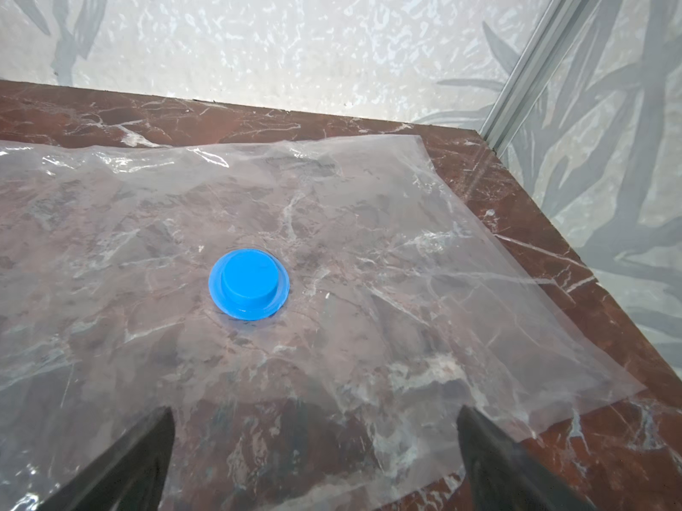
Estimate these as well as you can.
Which has the lower depth value, the spot at (103,125) or the spot at (352,116)?
A: the spot at (352,116)
B: the spot at (103,125)
B: the spot at (103,125)

Of the two, the spot at (76,133) and the spot at (480,33), which is closest to the camera?
A: the spot at (480,33)
B: the spot at (76,133)
B: the spot at (76,133)

In this picture, how far from the camera is the spot at (229,124)?
A: 2156 mm
B: 331 mm
C: 619 mm
D: 1155 mm
B: 331 mm

